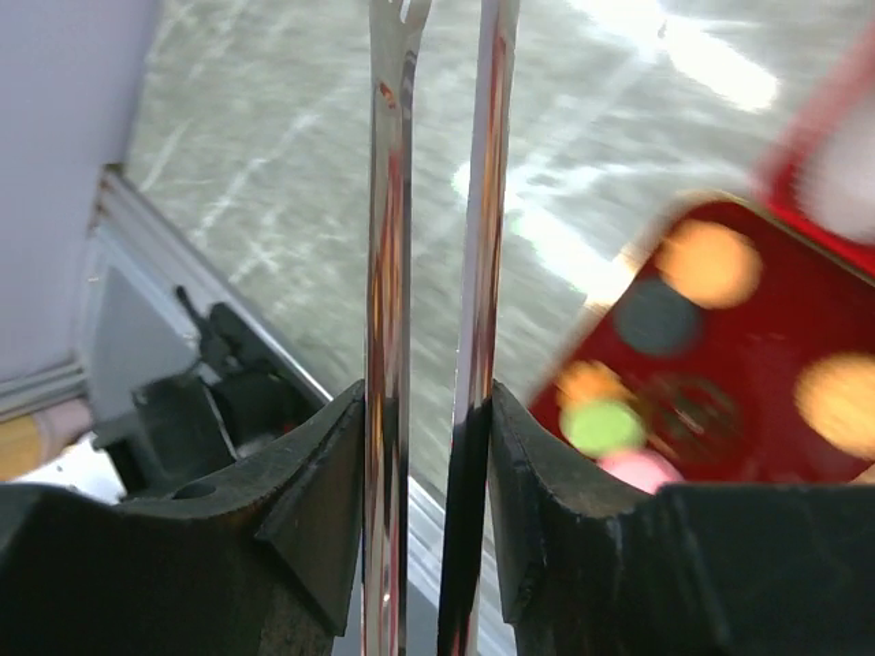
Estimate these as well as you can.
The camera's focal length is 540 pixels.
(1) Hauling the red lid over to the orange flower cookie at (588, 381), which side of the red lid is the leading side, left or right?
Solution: left
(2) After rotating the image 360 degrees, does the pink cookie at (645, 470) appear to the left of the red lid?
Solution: yes
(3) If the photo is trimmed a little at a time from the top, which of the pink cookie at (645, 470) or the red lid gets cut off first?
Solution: the red lid
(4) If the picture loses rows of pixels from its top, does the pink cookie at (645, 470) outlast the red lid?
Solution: yes
